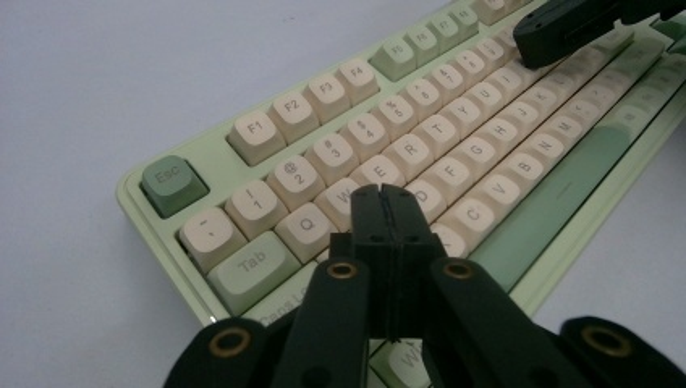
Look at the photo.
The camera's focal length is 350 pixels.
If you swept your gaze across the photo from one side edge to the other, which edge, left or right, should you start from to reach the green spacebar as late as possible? Left.
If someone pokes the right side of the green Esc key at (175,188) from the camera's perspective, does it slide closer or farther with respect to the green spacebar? Farther.
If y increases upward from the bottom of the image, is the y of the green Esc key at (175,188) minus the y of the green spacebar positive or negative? Positive.
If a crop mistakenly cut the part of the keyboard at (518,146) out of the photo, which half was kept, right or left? Left.
